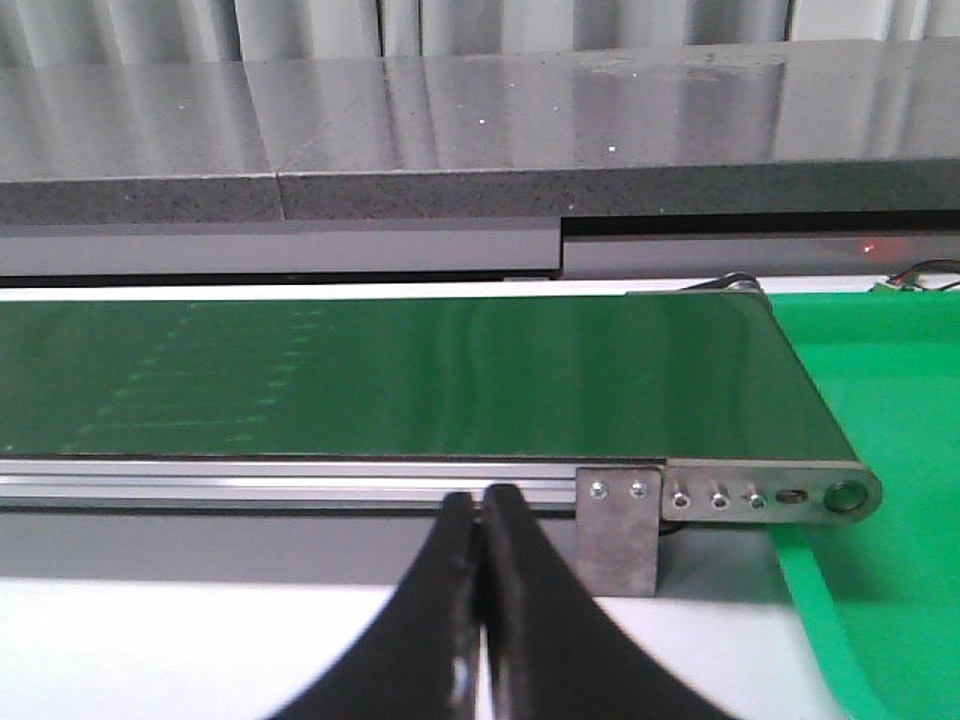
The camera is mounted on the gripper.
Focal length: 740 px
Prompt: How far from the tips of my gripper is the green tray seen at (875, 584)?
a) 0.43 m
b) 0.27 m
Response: b) 0.27 m

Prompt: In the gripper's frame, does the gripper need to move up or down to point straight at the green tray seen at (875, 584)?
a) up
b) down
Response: b) down

